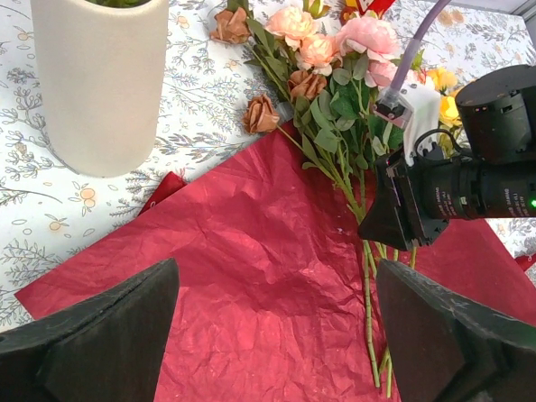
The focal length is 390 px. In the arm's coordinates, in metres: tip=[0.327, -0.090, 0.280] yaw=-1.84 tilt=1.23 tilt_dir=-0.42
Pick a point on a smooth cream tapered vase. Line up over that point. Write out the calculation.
Smooth cream tapered vase: at (99, 42)
Where the gripper would land: (173, 319)
Offset right in the picture ≈ -0.084 m
Offset up in the picture ≈ 0.139 m
Picture right, in the arm's axes = (cos(yaw), sin(yaw)) = (cos(-1.84), sin(-1.84)) = (-0.266, -0.964)
Picture up, in the arm's axes = (-sin(yaw), cos(yaw)) = (0.964, -0.266)
Move = offset right × picture right + offset up × picture up = -0.084 × (-0.266, -0.964) + 0.139 × (0.964, -0.266) = (0.156, 0.044) m
Goal = tip + move = (0.327, -0.090) + (0.156, 0.044) = (0.483, -0.046) m
Length of the move = √(0.156² + 0.044²) = 0.162 m
Lined up already (within 0.02 m)? 0.162 ≥ 0.02, so no
